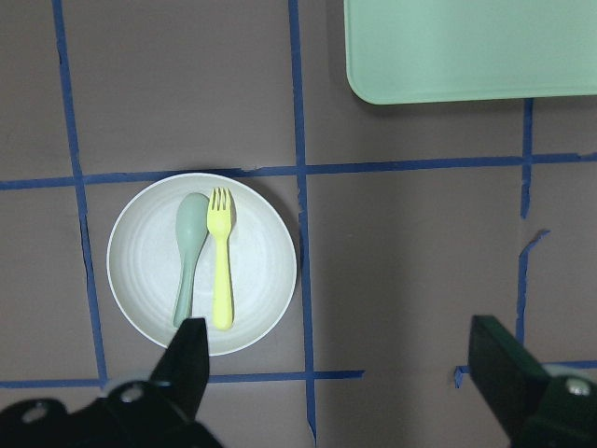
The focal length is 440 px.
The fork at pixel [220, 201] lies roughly 12.5 inches from the fingertips.
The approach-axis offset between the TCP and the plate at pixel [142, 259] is 11.9 inches.
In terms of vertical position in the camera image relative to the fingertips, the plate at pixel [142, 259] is further up.
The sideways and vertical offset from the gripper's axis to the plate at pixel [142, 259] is 7.7 inches left and 2.6 inches down.
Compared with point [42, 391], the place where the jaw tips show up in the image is higher.
